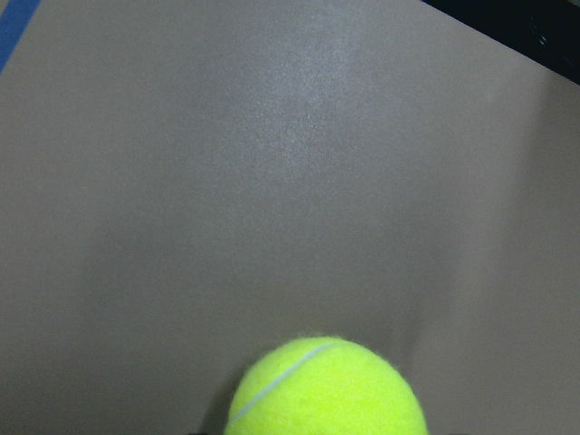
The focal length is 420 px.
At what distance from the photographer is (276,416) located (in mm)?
121

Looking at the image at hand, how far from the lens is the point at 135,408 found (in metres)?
0.162

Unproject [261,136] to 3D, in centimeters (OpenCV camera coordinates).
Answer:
(-1.3, -3.5, 18.6)

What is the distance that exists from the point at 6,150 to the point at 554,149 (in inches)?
10.11

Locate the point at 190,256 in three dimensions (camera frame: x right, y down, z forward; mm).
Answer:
(-41, 17, 173)

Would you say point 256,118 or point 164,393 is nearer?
point 164,393

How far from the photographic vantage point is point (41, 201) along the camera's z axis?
16.3cm

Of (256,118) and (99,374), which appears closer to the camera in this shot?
(99,374)

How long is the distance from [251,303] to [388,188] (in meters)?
0.082

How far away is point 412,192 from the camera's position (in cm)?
19.9

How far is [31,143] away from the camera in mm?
164

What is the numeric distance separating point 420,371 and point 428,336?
1.6cm

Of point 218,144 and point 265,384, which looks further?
point 218,144

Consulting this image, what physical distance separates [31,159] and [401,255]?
6.35 inches

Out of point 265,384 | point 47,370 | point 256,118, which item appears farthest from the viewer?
point 256,118

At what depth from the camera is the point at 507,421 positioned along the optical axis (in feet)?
0.644

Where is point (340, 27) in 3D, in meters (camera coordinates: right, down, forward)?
(0.024, -0.090, 0.200)

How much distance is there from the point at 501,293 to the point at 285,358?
4.89 inches

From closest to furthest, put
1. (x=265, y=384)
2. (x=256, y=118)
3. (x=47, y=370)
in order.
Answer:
(x=265, y=384) < (x=47, y=370) < (x=256, y=118)

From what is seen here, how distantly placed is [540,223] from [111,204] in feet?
0.674

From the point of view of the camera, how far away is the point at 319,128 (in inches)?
7.56

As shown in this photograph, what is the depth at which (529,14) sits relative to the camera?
30.0 cm

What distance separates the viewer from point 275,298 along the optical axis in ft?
0.587
